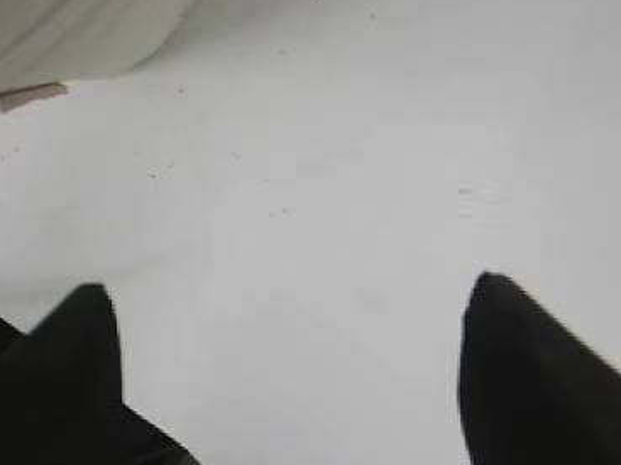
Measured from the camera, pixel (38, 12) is 17.4 centimetres away.
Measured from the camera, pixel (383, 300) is 25.2 centimetres away.
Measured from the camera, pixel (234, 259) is 26.2 centimetres away.
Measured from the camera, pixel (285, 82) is 24.1 centimetres away.
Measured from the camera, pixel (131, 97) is 25.6 centimetres away.
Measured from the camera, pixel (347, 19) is 23.1 centimetres away.
